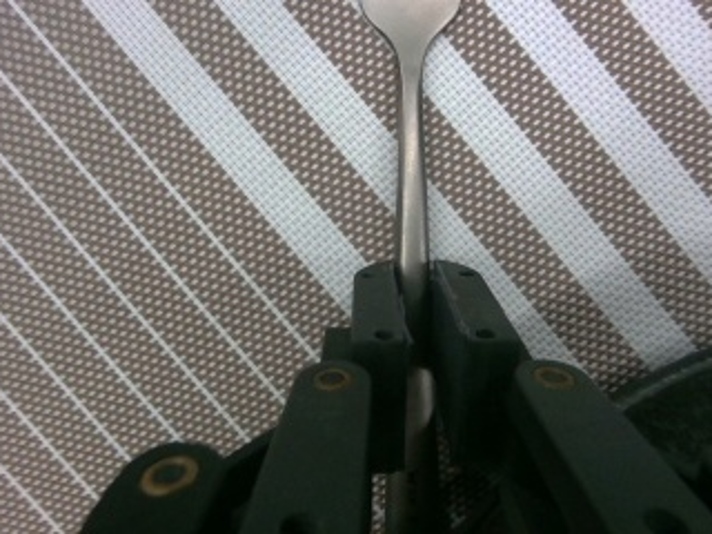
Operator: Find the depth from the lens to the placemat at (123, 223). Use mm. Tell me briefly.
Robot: About 113mm from the camera.
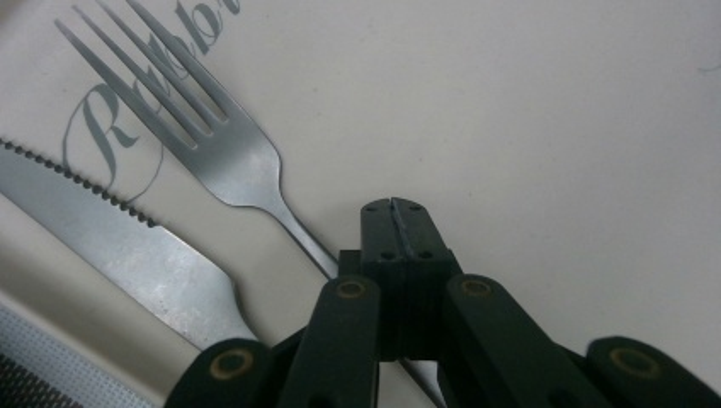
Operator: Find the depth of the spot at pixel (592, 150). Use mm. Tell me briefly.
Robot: About 121mm from the camera.
